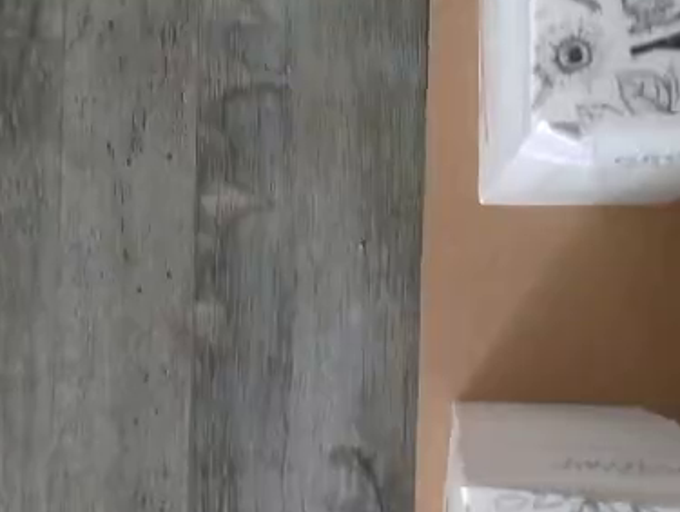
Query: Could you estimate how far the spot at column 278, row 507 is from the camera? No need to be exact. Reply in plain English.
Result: From the lens, the spot at column 278, row 507 is about 45 centimetres away.
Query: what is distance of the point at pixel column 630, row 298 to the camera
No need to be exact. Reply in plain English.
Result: The camera sees the point at pixel column 630, row 298 at a depth of 37 centimetres.
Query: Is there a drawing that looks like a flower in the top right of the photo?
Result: Yes, there is a flower-like drawing in the top right.
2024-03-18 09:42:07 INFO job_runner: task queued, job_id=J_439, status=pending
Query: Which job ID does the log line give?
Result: The job ID is J_439.
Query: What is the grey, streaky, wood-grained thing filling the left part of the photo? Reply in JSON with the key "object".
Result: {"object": "wood-look plank surface"}
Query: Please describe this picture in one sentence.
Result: A grey wood-look plank surface fills the left side, and on the right two white items with black line drawings sit on a flat tan surface.
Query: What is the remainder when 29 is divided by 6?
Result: The remainder is 5, because 6 times 4 is 24 and 29 minus 24 is 5.
